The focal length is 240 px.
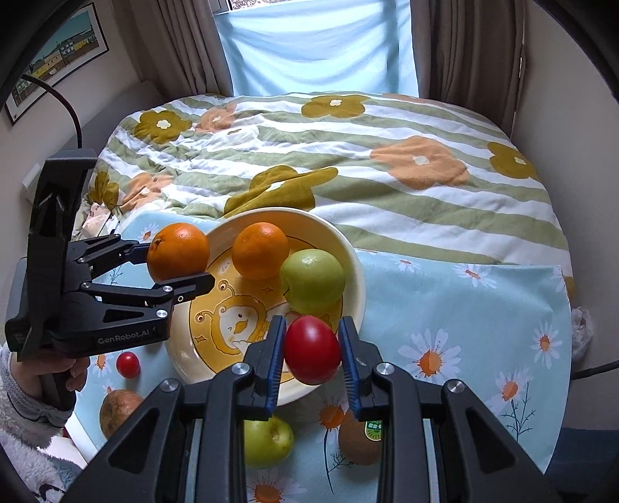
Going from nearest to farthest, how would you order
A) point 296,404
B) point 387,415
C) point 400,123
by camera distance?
point 387,415 < point 296,404 < point 400,123

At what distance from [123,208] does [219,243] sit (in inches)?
32.35

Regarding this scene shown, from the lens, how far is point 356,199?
531 mm

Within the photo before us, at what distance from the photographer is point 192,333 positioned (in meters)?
0.22

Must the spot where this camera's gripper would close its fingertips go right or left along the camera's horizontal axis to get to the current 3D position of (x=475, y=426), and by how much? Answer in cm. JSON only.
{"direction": "right", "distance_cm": 4.8}

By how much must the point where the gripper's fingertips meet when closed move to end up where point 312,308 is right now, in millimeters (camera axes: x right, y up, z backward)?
(1, 1, -62)

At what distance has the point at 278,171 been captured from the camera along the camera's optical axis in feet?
2.10

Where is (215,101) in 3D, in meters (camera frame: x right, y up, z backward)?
(-0.552, 0.940, -1.062)

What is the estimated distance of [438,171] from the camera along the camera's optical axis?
0.54 m

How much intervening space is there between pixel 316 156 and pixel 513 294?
2.010ft

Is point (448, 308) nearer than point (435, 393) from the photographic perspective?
No

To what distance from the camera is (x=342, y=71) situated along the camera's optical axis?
3.281 feet

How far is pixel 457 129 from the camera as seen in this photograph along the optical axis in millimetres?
656

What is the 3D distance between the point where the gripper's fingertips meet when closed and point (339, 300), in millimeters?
89

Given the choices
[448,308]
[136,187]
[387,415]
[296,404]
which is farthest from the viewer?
[136,187]

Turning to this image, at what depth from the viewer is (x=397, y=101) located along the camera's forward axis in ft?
2.48

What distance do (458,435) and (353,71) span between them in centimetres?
147.8

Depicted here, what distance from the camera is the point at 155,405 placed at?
0.05m

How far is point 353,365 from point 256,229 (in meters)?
0.17

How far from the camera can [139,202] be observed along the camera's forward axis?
27.58 inches

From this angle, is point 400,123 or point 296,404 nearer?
point 296,404

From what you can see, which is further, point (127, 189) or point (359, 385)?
point (127, 189)

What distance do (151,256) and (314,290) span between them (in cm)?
13.5

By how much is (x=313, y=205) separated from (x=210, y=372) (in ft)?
1.42

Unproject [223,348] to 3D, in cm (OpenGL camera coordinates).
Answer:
(-8.4, -8.2, -21.0)

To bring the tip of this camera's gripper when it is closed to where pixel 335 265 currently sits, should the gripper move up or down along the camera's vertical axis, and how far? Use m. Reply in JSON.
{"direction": "up", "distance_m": 0.035}

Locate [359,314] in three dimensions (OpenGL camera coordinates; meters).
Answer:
(0.038, -0.039, -0.179)
